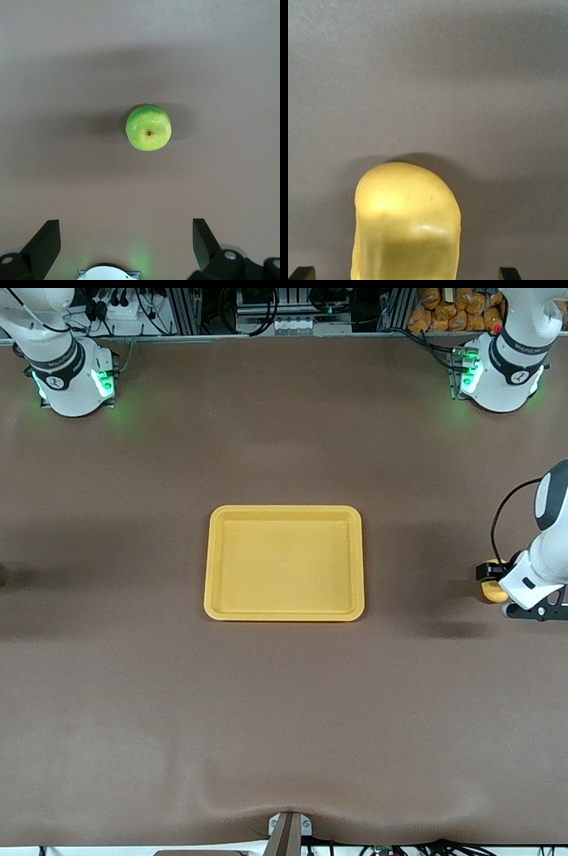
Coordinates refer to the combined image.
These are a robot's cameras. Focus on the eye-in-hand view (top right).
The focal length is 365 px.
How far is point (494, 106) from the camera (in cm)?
18.2
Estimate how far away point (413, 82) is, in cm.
17.9
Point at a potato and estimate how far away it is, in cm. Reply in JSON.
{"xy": [405, 248], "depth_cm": 17.0}
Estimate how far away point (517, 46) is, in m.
0.172
